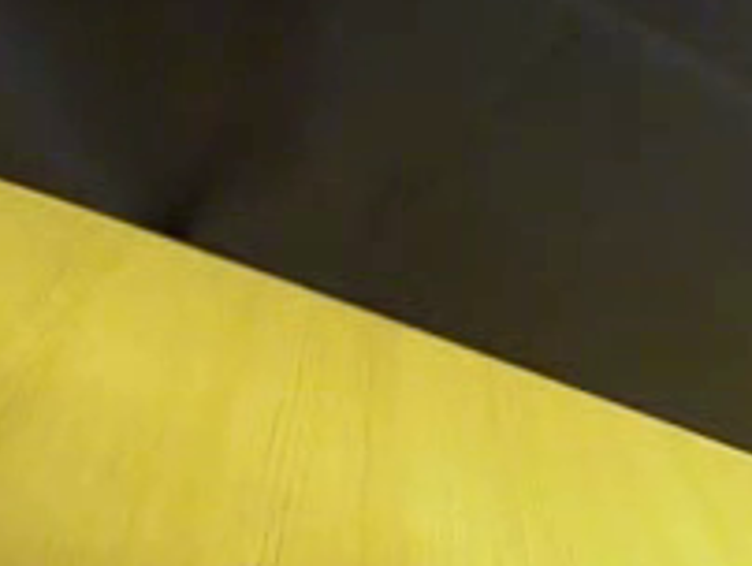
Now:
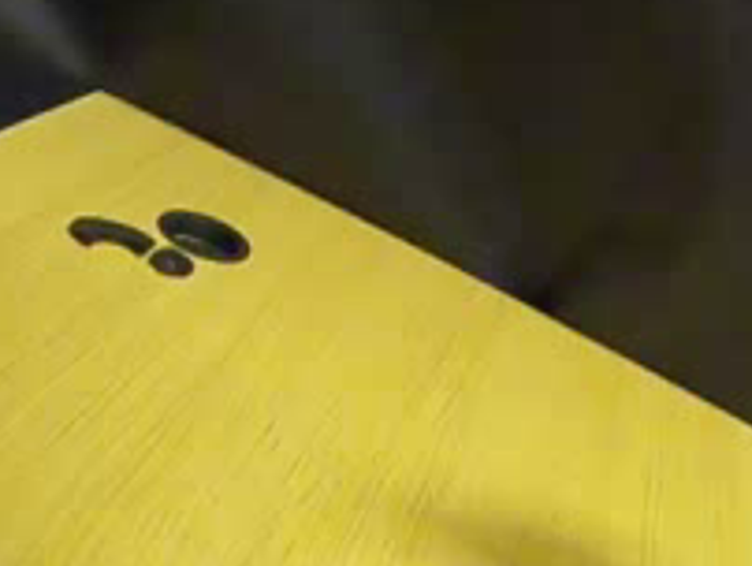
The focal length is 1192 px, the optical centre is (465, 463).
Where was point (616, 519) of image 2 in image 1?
[241, 444]
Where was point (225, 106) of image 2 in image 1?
out of view
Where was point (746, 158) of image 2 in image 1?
[344, 38]
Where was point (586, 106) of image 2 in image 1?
[169, 10]
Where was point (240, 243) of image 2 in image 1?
out of view
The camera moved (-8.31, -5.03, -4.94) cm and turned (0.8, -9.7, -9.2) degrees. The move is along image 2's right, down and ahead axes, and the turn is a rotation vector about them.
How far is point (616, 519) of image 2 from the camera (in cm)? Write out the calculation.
Match in image 1: (241, 444)
Lens distortion: too large to triangulate
Estimated depth ≈ 59.0 cm
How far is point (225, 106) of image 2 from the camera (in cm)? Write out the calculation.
Match in image 1: out of view, so can't triangulate
Estimated depth ≈ 70.8 cm
